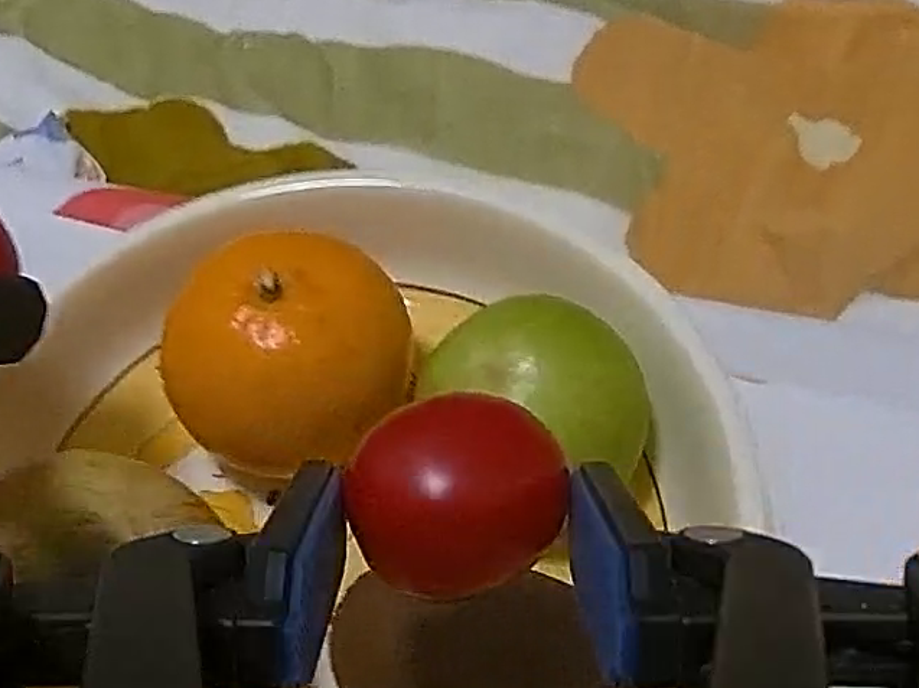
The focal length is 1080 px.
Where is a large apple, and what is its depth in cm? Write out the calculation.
Pixel: (547, 356)
Edge pixels: (453, 330), (651, 420)
Size in the image = √((651 − 453)² + (420 − 330)²) = 217 px
True size ≈ 4.8 cm
Depth = focal length × true size ÷ size in the image = 1080 × 4.8 ÷ 217 = 23.9 cm
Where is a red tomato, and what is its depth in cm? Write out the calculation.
Pixel: (459, 488)
Edge pixels: (426, 400), (489, 588)
Size in the image = √((489 − 426)² + (588 − 400)²) = 198 px
True size ≈ 2.7 cm
Depth = focal length × true size ÷ size in the image = 1080 × 2.7 ÷ 198 = 14.7 cm
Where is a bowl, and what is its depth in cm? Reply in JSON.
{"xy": [450, 247], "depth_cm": 28.8}
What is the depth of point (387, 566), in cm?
13.9
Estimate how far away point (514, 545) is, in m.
0.136
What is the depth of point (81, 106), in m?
0.674
